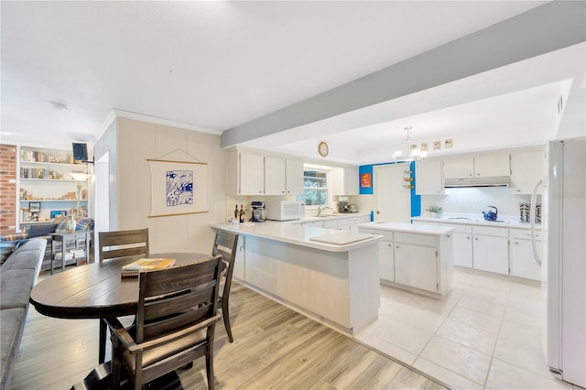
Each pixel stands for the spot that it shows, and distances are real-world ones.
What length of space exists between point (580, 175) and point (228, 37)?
8.67ft

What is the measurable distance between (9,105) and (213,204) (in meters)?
2.56

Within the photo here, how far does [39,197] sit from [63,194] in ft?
1.20

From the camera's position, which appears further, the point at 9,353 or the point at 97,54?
the point at 97,54

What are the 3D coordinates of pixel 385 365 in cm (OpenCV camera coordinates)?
(73, 134, 182)

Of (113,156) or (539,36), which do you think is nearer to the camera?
(539,36)

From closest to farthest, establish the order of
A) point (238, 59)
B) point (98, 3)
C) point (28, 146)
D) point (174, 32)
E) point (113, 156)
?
1. point (98, 3)
2. point (174, 32)
3. point (238, 59)
4. point (113, 156)
5. point (28, 146)

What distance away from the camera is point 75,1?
1.27 metres

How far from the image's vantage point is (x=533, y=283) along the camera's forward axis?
11.4 feet

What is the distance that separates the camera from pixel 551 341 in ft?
5.66

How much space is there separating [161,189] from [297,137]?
79.0 inches

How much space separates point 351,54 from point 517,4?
36.8 inches

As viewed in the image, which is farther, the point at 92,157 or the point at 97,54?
the point at 92,157

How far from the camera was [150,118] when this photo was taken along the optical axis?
309 cm

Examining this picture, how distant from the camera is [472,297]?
10.1ft

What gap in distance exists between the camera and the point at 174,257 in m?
2.18

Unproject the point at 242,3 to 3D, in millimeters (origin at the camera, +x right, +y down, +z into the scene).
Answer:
(-281, -1060, 1284)

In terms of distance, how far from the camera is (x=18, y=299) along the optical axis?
69.7 inches

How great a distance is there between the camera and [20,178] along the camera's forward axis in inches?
179

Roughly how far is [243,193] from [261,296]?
1.58 m

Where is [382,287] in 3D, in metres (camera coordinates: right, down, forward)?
(1.30, 1.35, 3.37)

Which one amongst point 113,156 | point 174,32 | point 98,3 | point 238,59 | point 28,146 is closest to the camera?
point 98,3

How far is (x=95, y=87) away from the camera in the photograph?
224 centimetres
